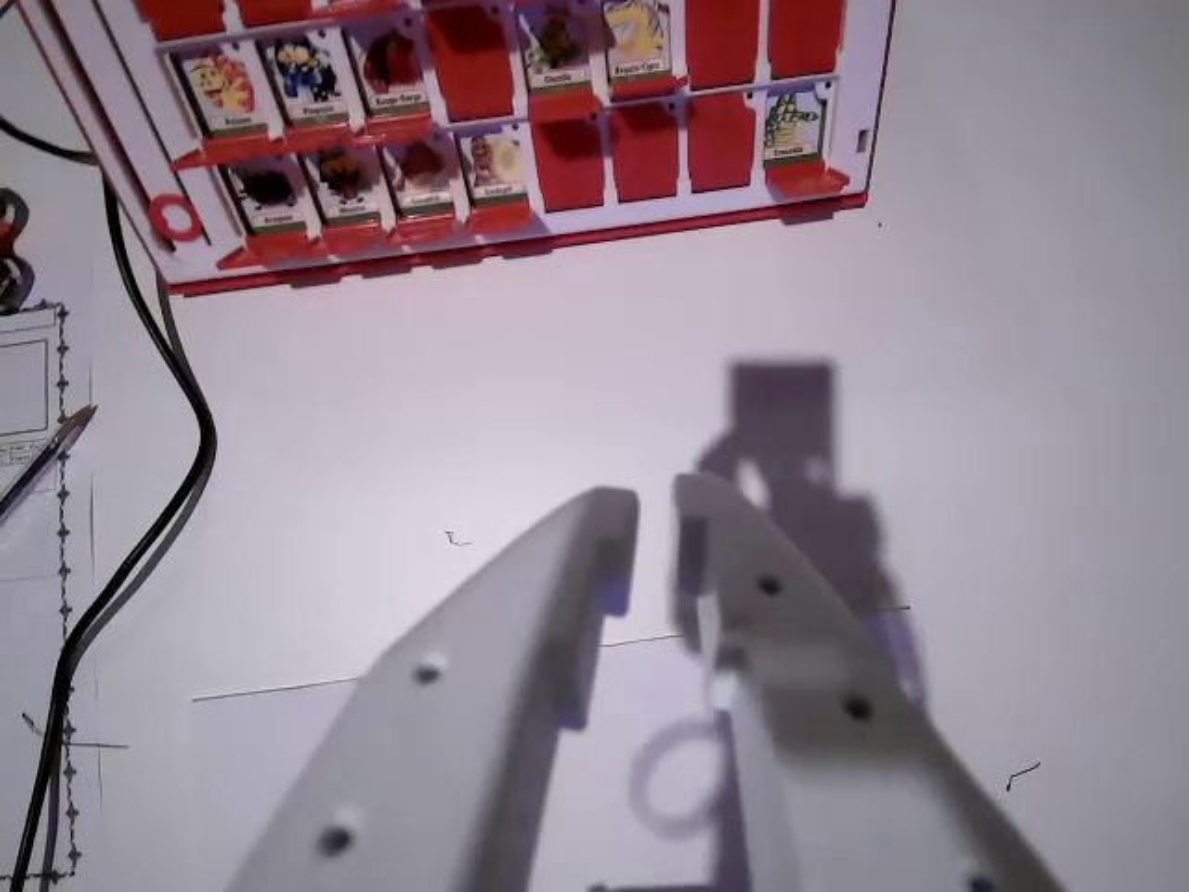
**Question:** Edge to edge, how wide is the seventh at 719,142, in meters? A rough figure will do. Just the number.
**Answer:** 0.03

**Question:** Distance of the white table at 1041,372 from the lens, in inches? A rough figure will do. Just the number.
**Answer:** 11

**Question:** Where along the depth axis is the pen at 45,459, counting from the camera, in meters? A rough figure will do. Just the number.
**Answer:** 0.28

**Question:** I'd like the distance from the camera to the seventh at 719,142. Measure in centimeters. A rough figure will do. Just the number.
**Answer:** 26

